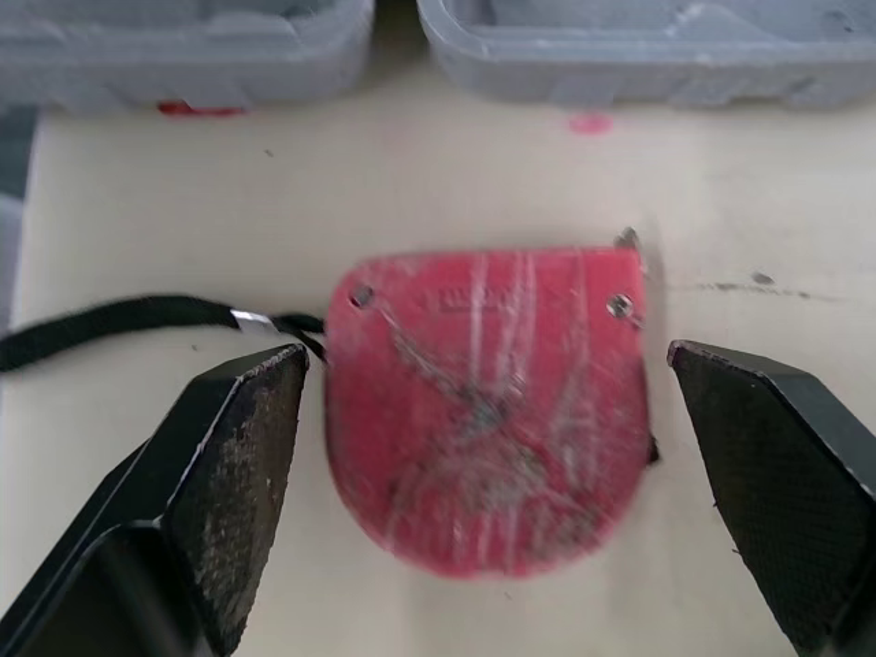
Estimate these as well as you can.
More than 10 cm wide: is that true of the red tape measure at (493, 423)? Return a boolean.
false

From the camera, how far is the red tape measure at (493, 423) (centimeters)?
approximately 8.9 cm

